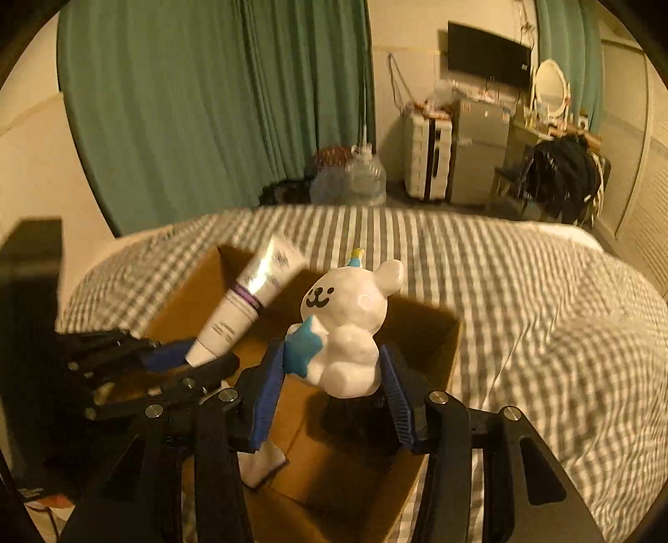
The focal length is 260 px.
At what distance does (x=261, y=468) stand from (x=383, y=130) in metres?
2.06

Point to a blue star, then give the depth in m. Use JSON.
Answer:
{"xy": [302, 347], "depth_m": 0.096}

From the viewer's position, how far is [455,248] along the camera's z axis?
12.16 inches

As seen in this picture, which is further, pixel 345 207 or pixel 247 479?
pixel 345 207

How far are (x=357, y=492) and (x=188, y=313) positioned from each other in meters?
0.21

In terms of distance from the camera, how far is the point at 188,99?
0.86m

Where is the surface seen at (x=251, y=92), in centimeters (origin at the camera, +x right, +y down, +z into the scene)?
(-63.8, -144.4, 152.8)

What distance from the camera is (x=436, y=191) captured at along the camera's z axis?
159.1cm

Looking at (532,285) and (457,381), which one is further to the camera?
(532,285)

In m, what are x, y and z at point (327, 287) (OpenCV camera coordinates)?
(-0.003, 0.003, 0.107)

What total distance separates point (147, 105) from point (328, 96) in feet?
4.70

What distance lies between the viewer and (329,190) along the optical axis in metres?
1.60

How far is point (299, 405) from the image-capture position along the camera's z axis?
220 mm

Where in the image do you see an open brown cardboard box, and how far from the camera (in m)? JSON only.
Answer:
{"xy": [434, 343], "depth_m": 0.180}

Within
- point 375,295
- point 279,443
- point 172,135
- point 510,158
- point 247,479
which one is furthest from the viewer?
point 510,158

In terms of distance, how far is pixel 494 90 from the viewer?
125.0 cm

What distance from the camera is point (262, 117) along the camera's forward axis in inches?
65.21

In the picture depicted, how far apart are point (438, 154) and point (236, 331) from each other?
165.2 cm

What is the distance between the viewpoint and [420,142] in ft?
4.48

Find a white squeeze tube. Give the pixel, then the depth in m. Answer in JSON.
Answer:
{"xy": [246, 305], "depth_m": 0.161}
